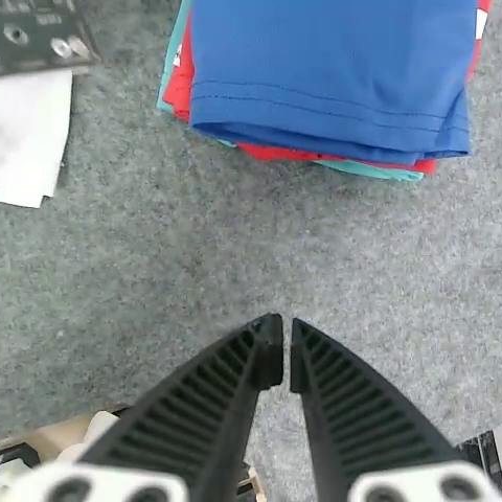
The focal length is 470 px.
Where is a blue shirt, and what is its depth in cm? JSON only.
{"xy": [326, 63], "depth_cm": 21.0}
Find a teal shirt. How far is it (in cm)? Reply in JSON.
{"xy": [373, 173], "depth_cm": 27.2}
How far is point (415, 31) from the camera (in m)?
0.219
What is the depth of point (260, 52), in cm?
20.1
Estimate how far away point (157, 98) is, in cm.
24.5
